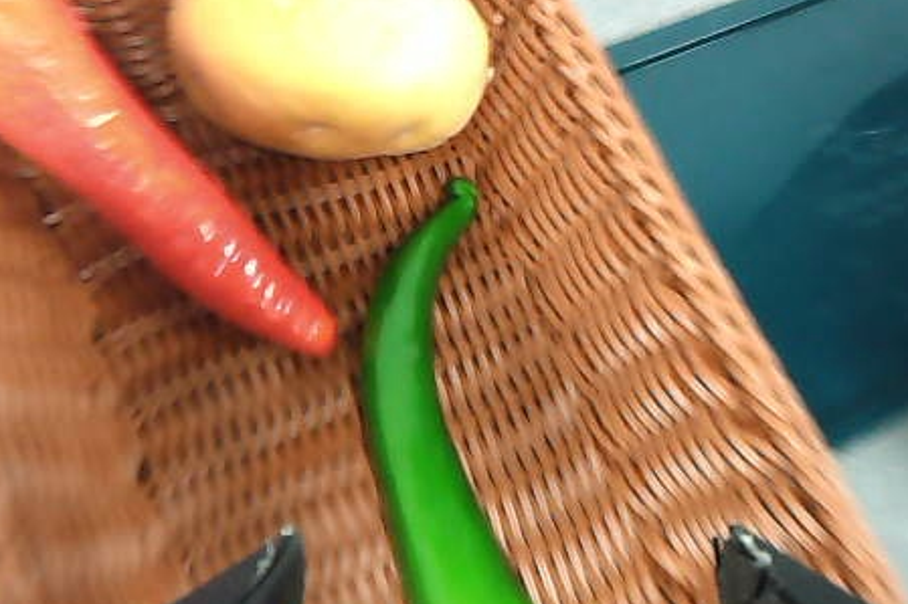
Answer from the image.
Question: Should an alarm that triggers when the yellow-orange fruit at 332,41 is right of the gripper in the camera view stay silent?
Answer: yes

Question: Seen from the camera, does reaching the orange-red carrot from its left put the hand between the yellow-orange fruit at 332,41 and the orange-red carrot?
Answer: no

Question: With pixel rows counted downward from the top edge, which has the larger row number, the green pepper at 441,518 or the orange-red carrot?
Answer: the green pepper

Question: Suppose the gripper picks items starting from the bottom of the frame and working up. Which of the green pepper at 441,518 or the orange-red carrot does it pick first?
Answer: the green pepper

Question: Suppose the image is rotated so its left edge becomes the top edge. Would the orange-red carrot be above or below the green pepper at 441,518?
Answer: above

